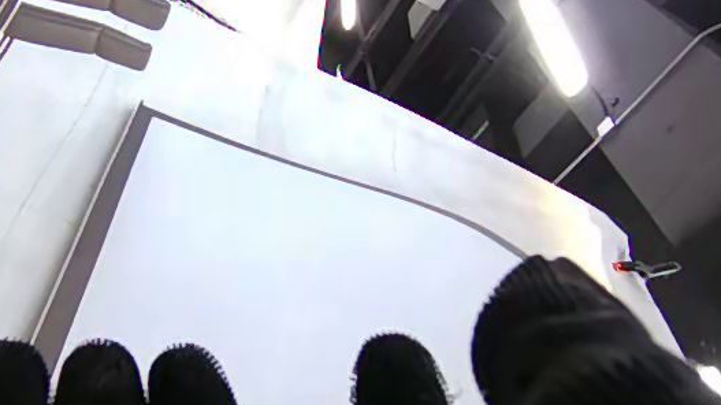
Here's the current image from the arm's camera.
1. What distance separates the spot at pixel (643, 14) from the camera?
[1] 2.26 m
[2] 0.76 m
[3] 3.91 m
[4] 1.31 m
3
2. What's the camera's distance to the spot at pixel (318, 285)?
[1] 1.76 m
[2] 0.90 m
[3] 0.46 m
2
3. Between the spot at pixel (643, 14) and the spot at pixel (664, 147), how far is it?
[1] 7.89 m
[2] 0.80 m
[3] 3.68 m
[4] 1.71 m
2
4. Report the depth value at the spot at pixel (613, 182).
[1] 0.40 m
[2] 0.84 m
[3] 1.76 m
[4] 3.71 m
4
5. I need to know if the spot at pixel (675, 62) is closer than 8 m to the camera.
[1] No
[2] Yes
2
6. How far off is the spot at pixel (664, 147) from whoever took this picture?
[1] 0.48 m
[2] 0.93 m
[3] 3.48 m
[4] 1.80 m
3
